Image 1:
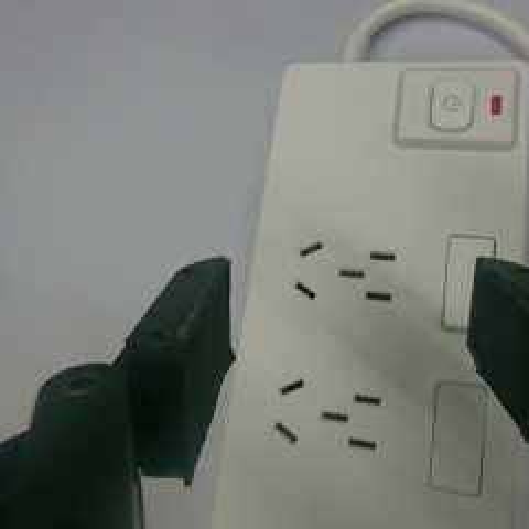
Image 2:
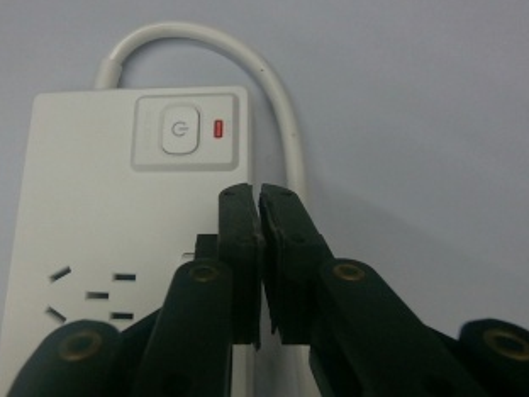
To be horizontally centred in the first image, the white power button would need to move left.
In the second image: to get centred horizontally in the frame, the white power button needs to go right.
